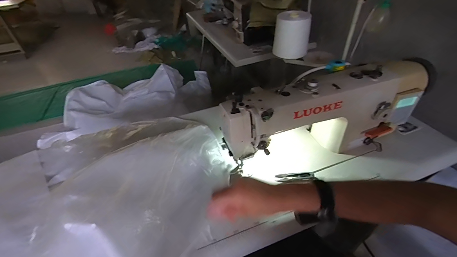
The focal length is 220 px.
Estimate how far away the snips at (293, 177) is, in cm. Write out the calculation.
Opposite edges: (275, 180), (316, 177)
Actual span ≈ 10.9 cm
Apparent span = √((316 - 275)² + (180 - 177)²) = 41 px
Distance from the camera = focal length × actual span / apparent span = 220 × 10.9 / 41 = 58.5 cm
